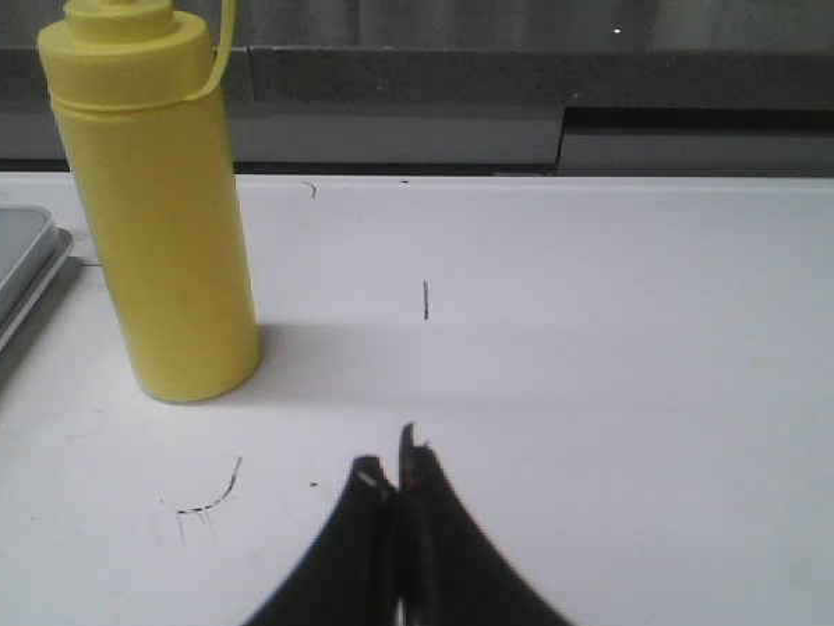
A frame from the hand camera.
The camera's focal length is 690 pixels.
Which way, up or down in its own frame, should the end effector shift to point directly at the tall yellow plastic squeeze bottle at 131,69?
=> Go up.
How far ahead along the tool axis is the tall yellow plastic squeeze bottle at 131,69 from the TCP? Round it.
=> Approx. 0.15 meters.
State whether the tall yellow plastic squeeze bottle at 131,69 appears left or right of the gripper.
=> From what I can see, left.
